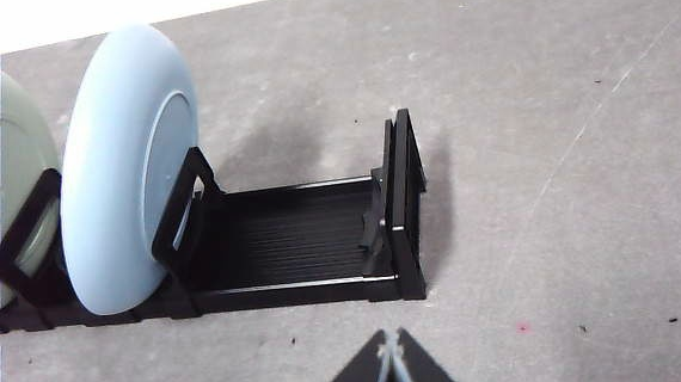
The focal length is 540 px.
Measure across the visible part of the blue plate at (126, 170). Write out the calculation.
True span: about 18.2 cm
Edges: (90, 312), (158, 30)
Apparent span = sqrt((158 - 90)^2 + (312 - 30)^2) = 290 px
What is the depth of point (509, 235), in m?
0.399
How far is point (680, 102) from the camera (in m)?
0.446
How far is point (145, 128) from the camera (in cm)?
31.2
